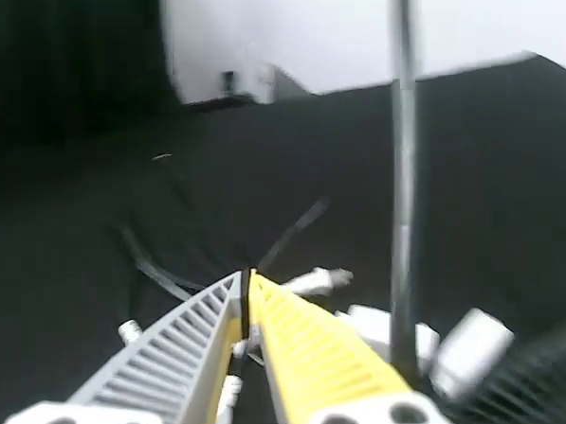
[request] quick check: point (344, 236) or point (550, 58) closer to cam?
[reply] point (344, 236)
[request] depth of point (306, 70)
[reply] roughly 106.6 centimeters
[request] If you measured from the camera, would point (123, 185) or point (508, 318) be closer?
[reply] point (508, 318)
